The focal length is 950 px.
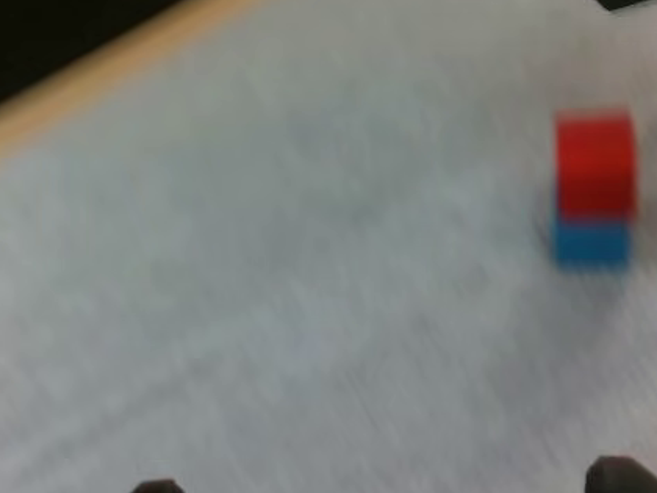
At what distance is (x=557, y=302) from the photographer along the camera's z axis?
525 mm

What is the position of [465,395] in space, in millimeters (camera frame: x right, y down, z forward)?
(72, 79, 503)

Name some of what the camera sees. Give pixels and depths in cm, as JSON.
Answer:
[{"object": "red cube", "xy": [595, 165], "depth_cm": 48.7}, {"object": "blue cube", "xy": [593, 241], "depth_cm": 51.5}]

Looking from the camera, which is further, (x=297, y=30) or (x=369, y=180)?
(x=297, y=30)

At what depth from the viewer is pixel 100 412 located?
54.8 cm

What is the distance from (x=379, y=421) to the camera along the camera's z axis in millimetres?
504

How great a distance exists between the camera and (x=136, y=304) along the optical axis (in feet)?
1.936

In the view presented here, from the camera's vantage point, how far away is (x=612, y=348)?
50.1 cm

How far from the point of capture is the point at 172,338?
56.8cm

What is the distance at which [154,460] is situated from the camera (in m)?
0.521

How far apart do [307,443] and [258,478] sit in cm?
3.1

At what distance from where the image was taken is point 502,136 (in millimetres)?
608

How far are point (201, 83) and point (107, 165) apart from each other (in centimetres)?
9.3

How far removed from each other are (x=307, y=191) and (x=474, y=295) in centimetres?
13.8

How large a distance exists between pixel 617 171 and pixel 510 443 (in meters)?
0.148

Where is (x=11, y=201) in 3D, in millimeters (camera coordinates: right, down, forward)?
(-221, -32, 671)

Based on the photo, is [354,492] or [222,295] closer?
[354,492]

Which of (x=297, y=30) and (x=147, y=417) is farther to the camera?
(x=297, y=30)
